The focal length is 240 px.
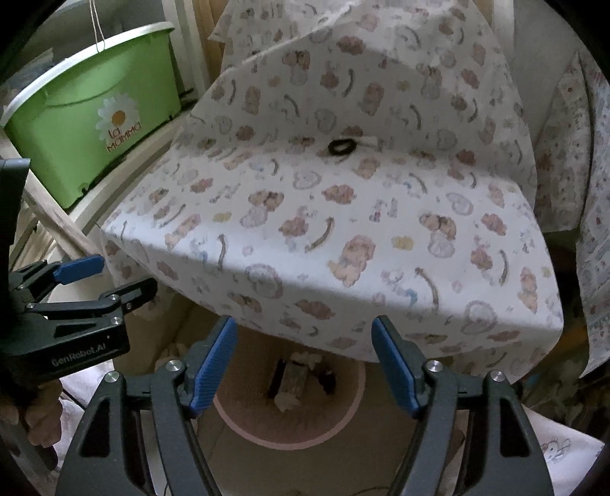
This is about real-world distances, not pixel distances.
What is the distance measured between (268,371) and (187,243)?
0.41 m

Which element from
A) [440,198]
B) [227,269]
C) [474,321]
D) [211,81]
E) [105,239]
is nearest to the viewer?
[474,321]

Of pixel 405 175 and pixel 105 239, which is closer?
pixel 405 175

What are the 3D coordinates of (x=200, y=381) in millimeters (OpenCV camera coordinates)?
(-36, 42, 66)

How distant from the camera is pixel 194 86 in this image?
443 millimetres

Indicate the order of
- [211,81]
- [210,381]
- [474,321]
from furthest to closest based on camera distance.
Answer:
[211,81]
[474,321]
[210,381]

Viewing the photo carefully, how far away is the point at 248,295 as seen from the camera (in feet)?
0.66

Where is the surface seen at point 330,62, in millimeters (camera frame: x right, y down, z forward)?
(32, -238, 213)

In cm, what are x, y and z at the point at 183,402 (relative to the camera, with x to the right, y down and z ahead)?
(-3.9, 4.7, 5.7)

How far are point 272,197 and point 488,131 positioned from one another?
0.30m

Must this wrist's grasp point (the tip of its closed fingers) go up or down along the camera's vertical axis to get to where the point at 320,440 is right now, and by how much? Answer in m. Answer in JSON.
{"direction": "down", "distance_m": 0.214}

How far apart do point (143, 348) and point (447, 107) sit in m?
0.76

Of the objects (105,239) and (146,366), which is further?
(146,366)

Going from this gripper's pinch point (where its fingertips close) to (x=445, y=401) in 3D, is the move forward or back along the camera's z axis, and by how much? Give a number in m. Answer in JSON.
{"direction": "back", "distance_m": 0.077}

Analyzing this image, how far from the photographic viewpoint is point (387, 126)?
0.854 feet

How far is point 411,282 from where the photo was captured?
0.510 feet

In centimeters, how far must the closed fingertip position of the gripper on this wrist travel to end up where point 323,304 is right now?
4.4

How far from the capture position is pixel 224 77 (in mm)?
258

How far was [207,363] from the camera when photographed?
0.07m

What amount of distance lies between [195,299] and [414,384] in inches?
10.33

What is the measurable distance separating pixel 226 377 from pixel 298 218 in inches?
11.97

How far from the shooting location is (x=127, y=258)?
314 mm

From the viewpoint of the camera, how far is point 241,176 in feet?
0.86

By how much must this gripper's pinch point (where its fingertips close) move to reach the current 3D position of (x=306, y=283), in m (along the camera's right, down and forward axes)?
(0.000, -0.018, 0.037)

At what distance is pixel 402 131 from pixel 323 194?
155 millimetres

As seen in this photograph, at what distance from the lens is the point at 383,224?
19.2 cm

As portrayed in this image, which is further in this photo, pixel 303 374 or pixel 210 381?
pixel 303 374
